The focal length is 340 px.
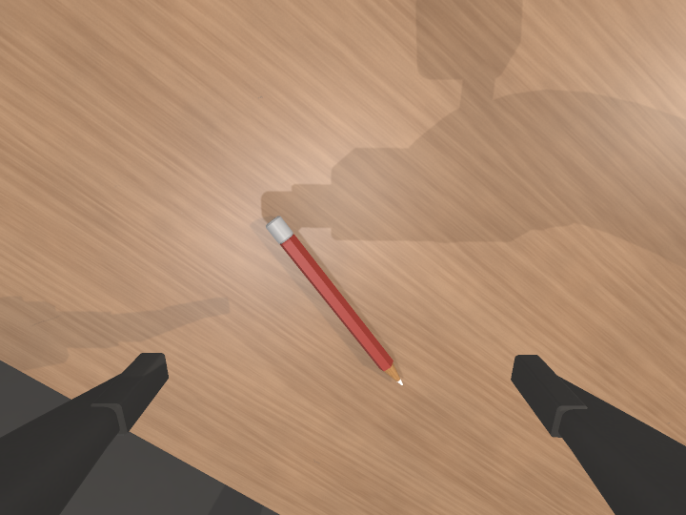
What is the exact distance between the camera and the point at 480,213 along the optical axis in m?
0.19

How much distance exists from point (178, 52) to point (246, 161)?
59mm

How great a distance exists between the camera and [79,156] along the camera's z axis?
18.3 cm

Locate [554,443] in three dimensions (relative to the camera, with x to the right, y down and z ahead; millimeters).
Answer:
(147, 129, 237)

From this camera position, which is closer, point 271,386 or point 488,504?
point 271,386

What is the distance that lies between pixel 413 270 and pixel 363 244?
0.03 m

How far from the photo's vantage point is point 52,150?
18.2cm

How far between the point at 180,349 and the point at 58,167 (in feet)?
0.40

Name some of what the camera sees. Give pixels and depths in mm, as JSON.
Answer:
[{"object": "pencil", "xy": [332, 296], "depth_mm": 196}]

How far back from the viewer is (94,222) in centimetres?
19.4

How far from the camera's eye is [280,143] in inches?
7.13

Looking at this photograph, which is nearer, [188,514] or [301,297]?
[301,297]

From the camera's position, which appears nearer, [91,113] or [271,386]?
[91,113]

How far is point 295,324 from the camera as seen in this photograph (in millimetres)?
212

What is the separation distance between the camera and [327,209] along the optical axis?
191 millimetres

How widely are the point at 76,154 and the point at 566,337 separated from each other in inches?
11.91

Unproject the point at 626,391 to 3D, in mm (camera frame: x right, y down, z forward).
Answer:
(186, 88, 225)

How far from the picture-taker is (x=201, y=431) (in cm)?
23.5
